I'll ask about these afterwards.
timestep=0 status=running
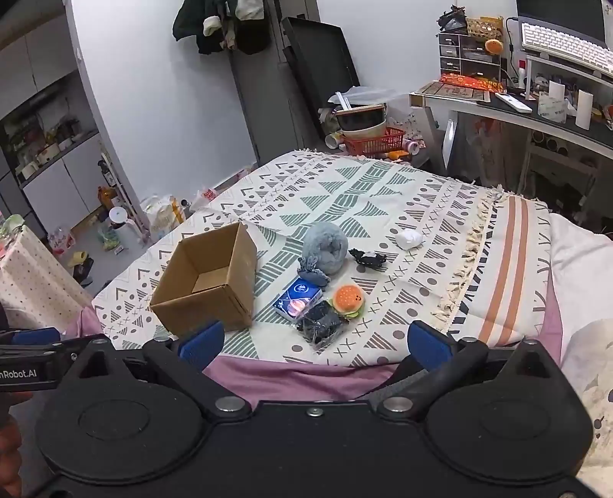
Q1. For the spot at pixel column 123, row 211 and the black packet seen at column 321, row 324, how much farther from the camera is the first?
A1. 101.8 cm

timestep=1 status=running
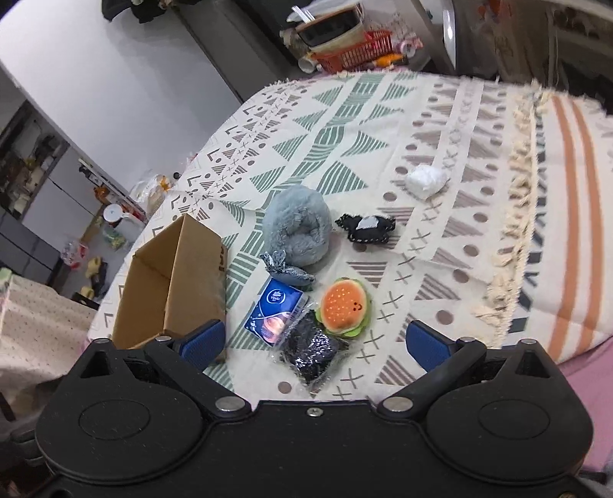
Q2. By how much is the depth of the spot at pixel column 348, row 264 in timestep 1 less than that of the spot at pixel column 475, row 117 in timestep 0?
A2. 53.2 cm

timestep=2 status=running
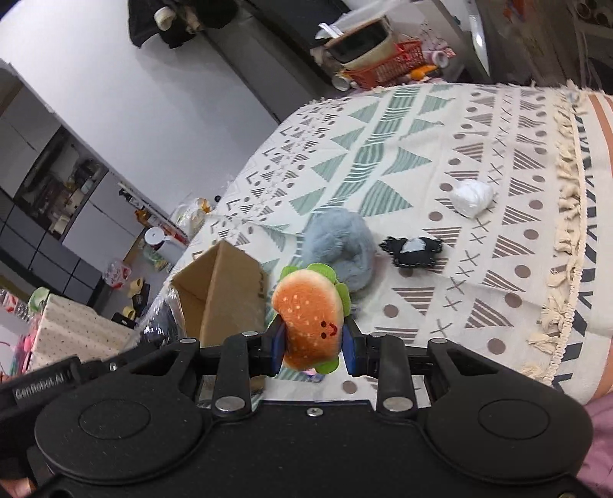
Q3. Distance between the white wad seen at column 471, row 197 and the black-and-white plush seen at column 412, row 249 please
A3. 9.1 cm

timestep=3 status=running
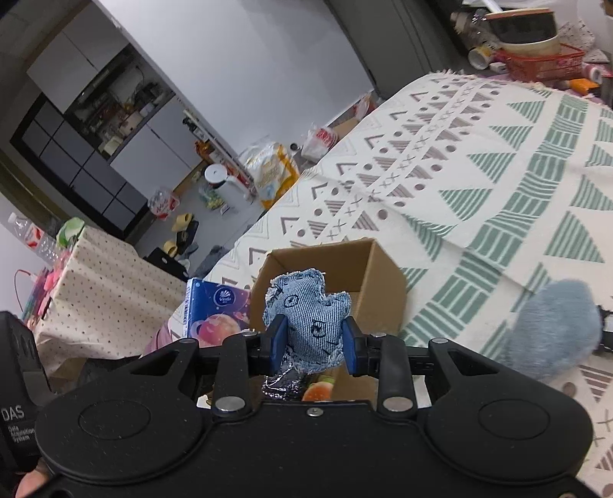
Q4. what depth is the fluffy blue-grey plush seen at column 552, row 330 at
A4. 14.1 cm

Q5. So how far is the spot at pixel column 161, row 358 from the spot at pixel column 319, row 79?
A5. 156.9 cm

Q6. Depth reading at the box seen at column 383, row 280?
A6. 25.5 cm

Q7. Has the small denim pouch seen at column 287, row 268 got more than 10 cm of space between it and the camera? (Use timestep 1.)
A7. Yes

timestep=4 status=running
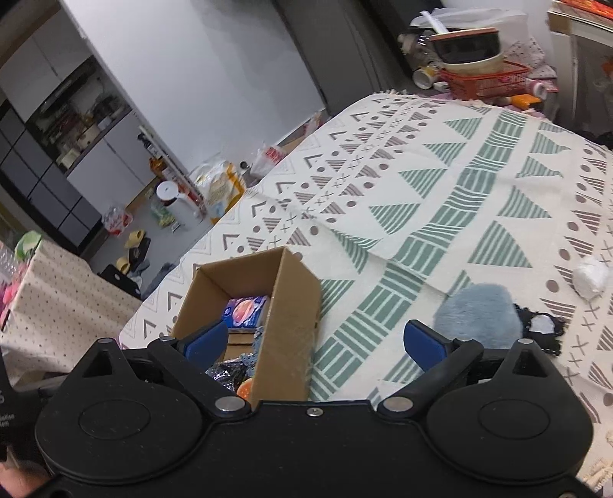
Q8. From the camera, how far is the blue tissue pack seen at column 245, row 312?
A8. 36.2 cm

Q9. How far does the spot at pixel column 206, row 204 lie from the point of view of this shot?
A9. 127.4 cm

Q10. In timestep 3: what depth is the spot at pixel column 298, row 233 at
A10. 48.5 cm

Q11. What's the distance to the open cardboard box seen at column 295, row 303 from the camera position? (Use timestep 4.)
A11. 29.0 cm

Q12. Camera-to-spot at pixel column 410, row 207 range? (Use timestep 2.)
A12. 34.2 cm

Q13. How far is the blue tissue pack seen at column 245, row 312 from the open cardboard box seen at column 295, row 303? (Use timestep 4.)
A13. 10.5 cm

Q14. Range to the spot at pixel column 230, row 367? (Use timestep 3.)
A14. 7.2 cm

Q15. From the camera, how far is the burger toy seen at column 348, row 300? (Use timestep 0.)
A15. 42.9 cm

